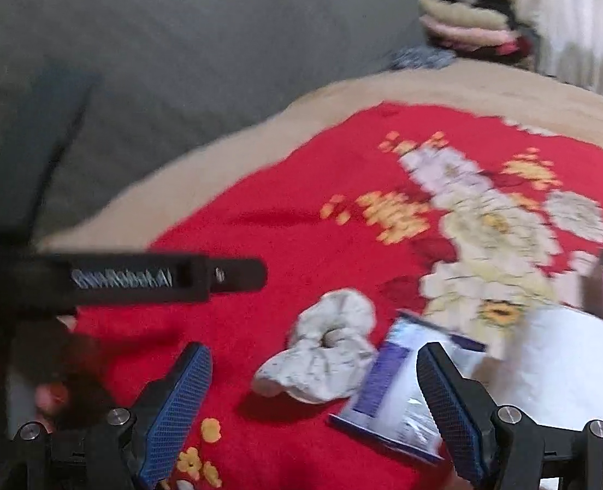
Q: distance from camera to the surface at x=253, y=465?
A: 185 millimetres
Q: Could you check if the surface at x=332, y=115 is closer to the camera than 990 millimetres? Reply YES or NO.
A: YES
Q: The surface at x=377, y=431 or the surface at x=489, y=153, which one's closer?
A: the surface at x=377, y=431
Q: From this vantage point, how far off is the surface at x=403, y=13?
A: 1298 millimetres
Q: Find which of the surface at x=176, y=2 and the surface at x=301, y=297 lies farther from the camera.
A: the surface at x=176, y=2
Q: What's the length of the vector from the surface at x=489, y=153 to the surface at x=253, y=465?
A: 558 millimetres
